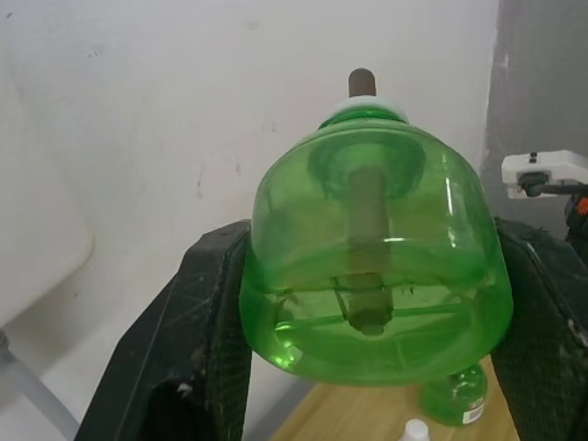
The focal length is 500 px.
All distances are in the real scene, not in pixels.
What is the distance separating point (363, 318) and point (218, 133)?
0.655 feet

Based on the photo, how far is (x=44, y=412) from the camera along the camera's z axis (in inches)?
7.81

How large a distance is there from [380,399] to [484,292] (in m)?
0.293

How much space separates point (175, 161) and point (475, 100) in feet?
1.538

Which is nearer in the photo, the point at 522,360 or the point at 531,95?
the point at 522,360

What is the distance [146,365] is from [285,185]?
0.112 ft

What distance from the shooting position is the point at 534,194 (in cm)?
32.2

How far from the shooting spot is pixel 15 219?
0.513 ft

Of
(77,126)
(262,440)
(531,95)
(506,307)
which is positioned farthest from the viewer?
(531,95)

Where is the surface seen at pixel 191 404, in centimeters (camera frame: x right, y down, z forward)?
(-1.2, 2.2, 6.2)

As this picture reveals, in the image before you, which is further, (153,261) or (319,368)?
(153,261)

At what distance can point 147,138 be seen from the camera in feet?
0.729

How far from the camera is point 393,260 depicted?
6.9 cm

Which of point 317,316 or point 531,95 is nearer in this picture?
point 317,316

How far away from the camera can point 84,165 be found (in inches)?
7.82

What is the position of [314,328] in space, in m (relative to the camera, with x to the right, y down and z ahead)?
(0.003, 0.017, 0.077)

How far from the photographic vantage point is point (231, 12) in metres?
0.249

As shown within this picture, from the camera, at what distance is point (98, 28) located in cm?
19.3

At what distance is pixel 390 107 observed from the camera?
0.316 ft

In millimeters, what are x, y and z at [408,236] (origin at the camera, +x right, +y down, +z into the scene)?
(16, 2, 70)

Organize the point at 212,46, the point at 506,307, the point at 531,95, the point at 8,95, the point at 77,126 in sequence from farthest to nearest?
the point at 531,95, the point at 212,46, the point at 77,126, the point at 8,95, the point at 506,307

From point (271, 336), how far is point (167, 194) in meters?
0.172
